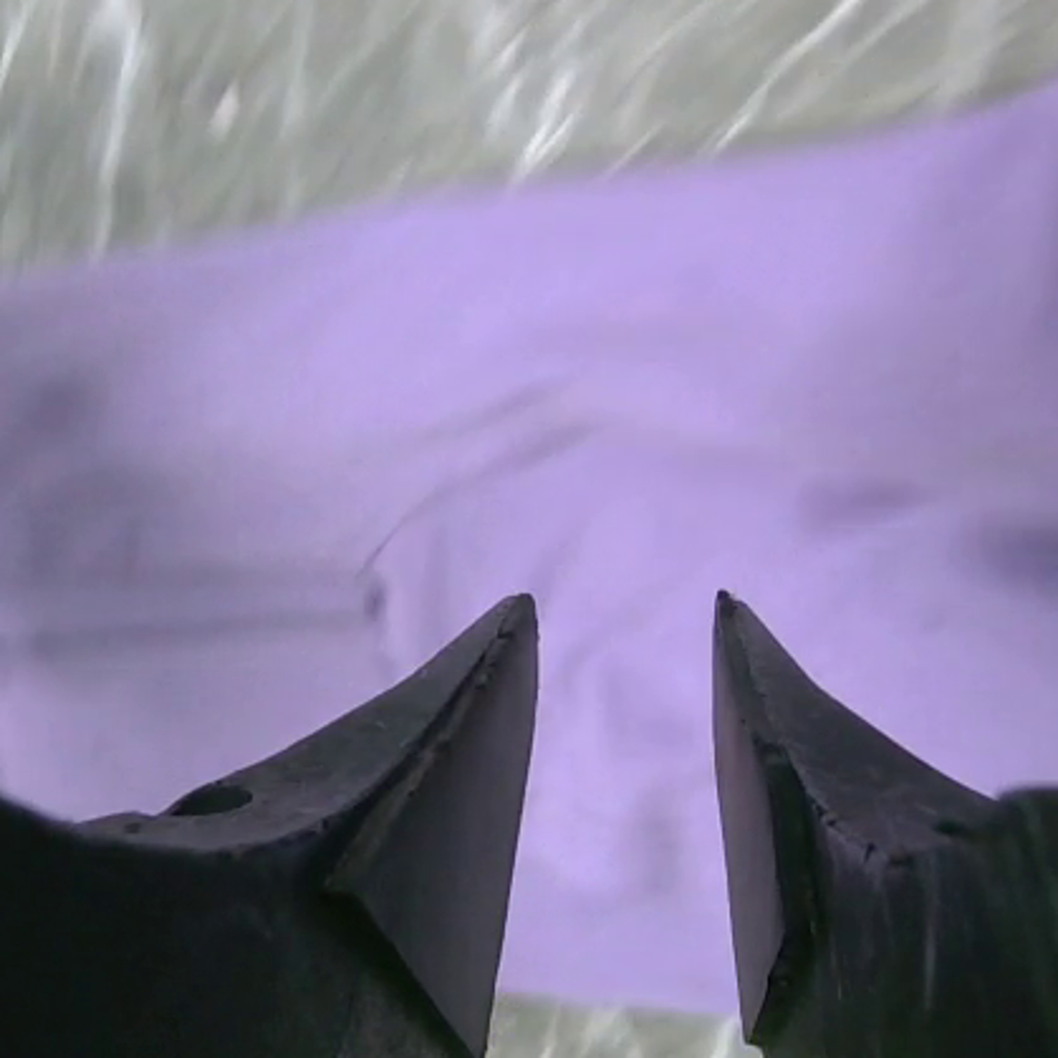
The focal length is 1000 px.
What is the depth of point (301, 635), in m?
0.32
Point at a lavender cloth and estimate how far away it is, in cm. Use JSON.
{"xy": [993, 392], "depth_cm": 22.0}
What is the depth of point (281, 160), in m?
0.29
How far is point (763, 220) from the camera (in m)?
0.23
